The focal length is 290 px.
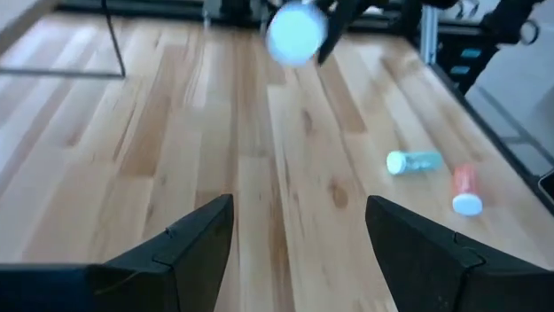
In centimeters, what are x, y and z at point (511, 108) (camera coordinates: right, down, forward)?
(184.2, -37.2, 221.7)

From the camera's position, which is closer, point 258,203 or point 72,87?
point 258,203

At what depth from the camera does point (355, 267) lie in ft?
0.864

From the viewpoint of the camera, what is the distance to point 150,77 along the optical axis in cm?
42.6

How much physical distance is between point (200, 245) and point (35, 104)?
1.374ft

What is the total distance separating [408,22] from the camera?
1.981ft

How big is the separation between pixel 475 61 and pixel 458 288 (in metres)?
0.795

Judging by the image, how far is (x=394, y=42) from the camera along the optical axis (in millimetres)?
607

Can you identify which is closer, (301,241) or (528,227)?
(301,241)

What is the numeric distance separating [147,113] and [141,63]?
4.88 inches

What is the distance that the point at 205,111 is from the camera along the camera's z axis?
1.275 feet

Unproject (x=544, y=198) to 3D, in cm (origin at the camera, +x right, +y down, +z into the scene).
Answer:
(32.1, 5.2, 33.8)

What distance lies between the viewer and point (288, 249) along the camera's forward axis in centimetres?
26.8

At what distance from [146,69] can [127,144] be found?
0.160 meters

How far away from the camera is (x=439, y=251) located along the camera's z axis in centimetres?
6.7

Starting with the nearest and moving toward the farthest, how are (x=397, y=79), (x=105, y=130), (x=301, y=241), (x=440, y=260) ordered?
(x=440, y=260), (x=301, y=241), (x=105, y=130), (x=397, y=79)

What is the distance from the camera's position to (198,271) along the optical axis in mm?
69

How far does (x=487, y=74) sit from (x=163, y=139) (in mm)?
3092

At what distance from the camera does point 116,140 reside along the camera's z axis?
0.336 m

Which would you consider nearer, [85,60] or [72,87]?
[72,87]

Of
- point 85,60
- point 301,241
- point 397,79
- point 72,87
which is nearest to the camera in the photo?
point 301,241

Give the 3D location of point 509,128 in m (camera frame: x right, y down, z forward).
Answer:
(1.665, -0.194, 2.026)

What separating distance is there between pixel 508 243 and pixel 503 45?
22.98 inches
